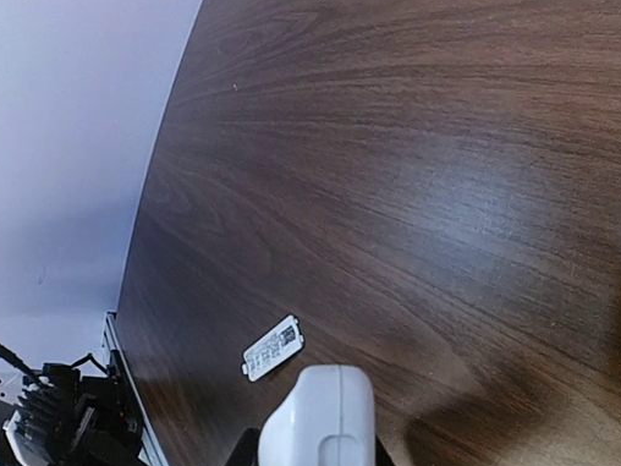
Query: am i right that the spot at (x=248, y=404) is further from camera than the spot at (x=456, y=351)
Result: Yes
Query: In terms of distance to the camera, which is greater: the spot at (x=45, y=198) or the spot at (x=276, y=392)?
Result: The spot at (x=45, y=198)
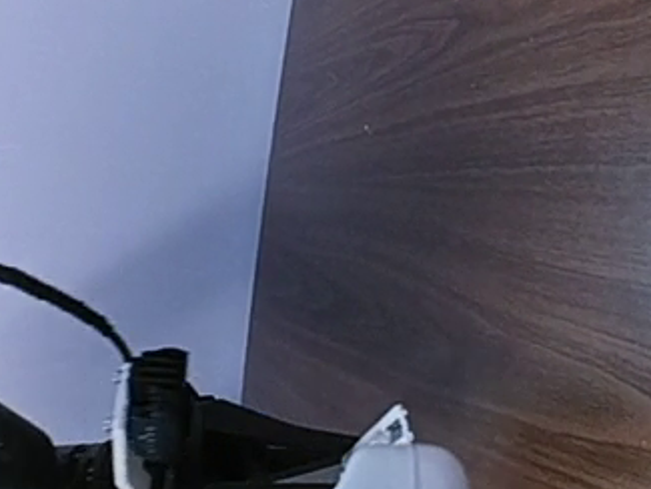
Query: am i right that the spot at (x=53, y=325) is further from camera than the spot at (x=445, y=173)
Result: Yes
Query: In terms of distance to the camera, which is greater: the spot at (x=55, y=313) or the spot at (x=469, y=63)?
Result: The spot at (x=55, y=313)
